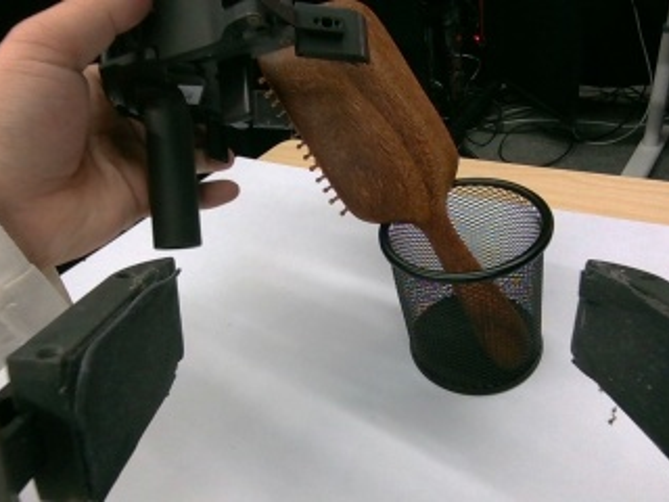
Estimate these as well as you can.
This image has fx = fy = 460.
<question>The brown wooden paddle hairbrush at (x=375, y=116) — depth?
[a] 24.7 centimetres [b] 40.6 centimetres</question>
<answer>[a] 24.7 centimetres</answer>
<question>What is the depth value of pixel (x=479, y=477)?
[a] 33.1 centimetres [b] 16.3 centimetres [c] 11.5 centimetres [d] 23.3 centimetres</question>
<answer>[d] 23.3 centimetres</answer>
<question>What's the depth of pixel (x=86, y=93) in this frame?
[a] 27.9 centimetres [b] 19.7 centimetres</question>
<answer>[b] 19.7 centimetres</answer>
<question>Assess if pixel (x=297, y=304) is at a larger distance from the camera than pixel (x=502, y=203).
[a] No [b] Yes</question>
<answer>[b] Yes</answer>
